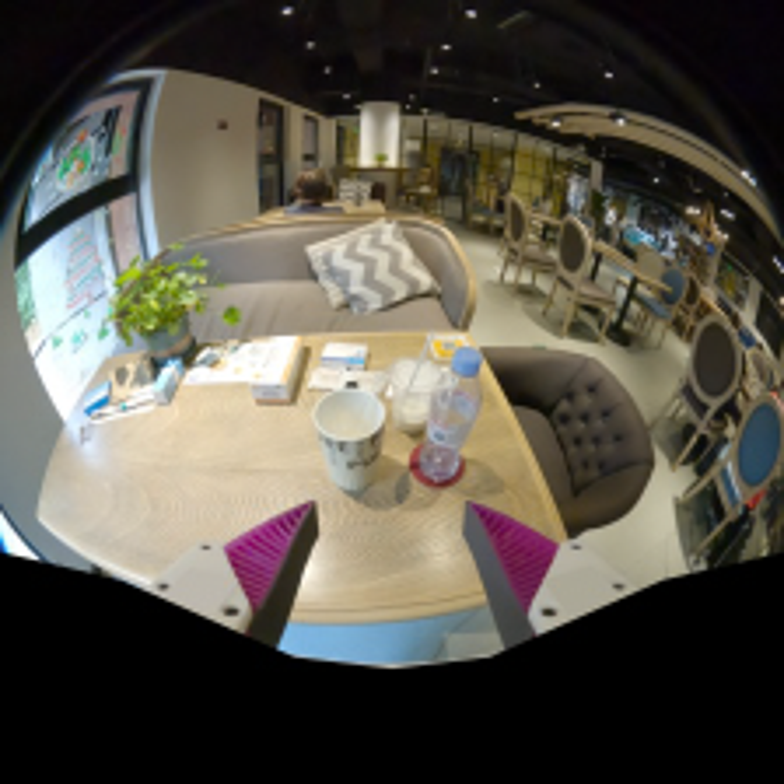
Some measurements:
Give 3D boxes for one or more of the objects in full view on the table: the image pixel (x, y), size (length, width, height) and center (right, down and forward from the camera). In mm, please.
- white paper cup: [348, 421], [94, 90, 131], [-54, 75, 419] mm

